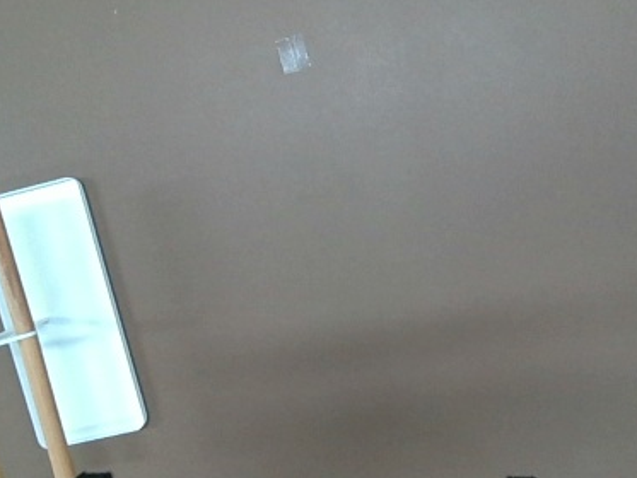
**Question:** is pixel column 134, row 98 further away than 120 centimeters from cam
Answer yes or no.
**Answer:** no

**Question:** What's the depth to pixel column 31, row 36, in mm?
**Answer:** around 603 millimeters

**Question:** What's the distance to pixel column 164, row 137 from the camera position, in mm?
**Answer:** around 598 millimeters

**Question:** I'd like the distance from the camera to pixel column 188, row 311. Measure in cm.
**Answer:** around 61.1 centimeters

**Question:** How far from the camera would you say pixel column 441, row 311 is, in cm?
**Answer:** around 58.4 centimeters

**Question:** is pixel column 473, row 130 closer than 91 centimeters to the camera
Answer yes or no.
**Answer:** yes

